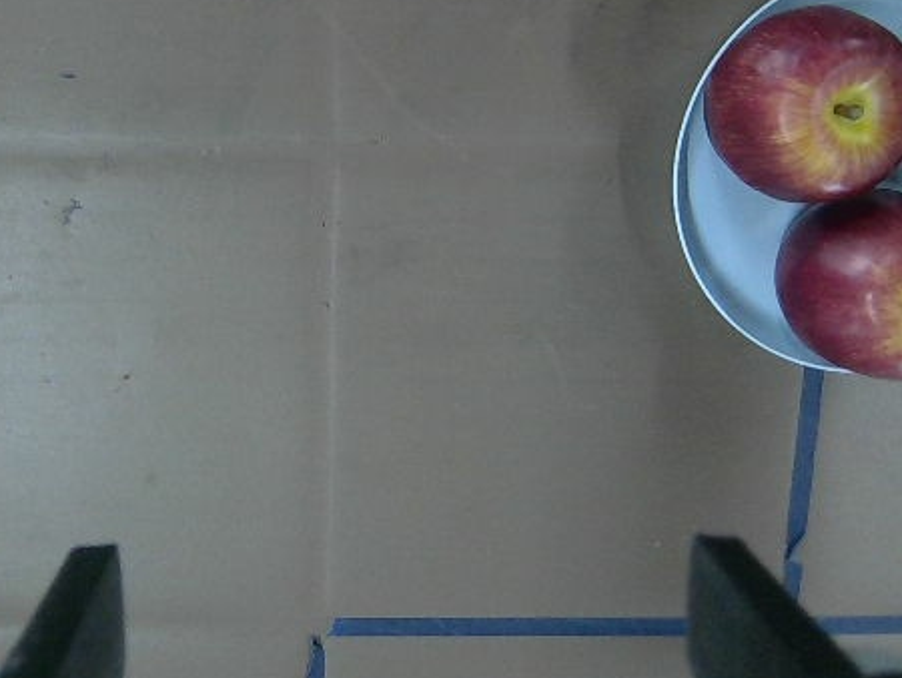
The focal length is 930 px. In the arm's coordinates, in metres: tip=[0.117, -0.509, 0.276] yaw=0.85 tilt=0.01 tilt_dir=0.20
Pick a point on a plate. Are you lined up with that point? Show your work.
Plate: pixel (730, 225)
Going straight down, the gripper lands at: (353, 294)
Gap right in the picture ≈ 0.171 m
Gap up in the picture ≈ 0.029 m
Picture right, in the arm's axes = (cos(yaw), sin(yaw)) = (cos(0.85), sin(0.85)) = (0.660, 0.751)
Picture up, in the arm's axes = (-sin(yaw), cos(yaw)) = (-0.751, 0.660)
Move = gap right × picture right + gap up × picture up = 0.171 × (0.660, 0.751) + 0.029 × (-0.751, 0.660) = (0.091, 0.148) m
New position = tip + move = (0.117, -0.509) + (0.091, 0.148) = (0.208, -0.361) m
Distance to move = √(0.091² + 0.148²) = 0.174 m
Lined up (within 0.02 m)? 0.174 ≥ 0.02, so no
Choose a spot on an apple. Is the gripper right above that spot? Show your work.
Apple: pixel (814, 97)
Going straight down, the gripper lands at: (353, 294)
Gap right in the picture ≈ 0.174 m
Gap up in the picture ≈ 0.085 m
Picture right, in the arm's axes = (cos(yaw), sin(yaw)) = (cos(0.85), sin(0.85)) = (0.660, 0.751)
Picture up, in the arm's axes = (-sin(yaw), cos(yaw)) = (-0.751, 0.660)
Move = gap right × picture right + gap up × picture up = 0.174 × (0.660, 0.751) + 0.085 × (-0.751, 0.660) = (0.051, 0.187) m
New position = tip + move = (0.117, -0.509) + (0.051, 0.187) = (0.168, -0.322) m
Distance to move = √(0.051² + 0.187²) = 0.194 m
Lined up (within 0.02 m)? 0.194 ≥ 0.02, so no
